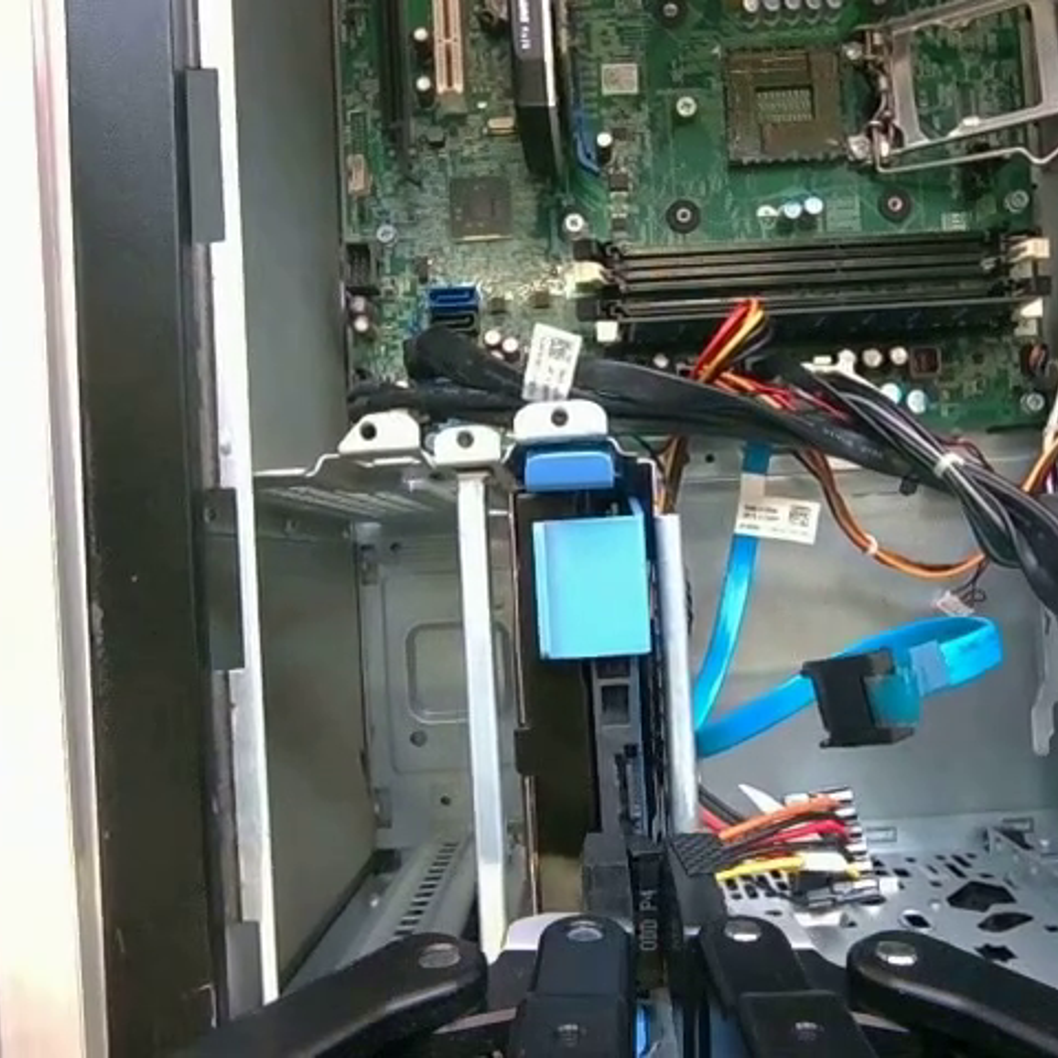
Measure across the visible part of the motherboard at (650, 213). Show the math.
Real span ~ 24.3 cm
Endpoints: (344, 213), (1034, 213)
Span in pixels = 1034 - 344 = 690 px
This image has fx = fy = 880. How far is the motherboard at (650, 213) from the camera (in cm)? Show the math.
Distance from the camera = focal length * real span / span in pixels = 880 * 24.3 / 690 = 31.0 cm
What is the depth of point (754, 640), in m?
0.320
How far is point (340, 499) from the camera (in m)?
0.229
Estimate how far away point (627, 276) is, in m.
0.296
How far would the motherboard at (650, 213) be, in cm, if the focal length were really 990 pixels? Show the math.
Distance from the camera = focal length * real span / span in pixels = 990 * 24.3 / 690 = 34.9 cm
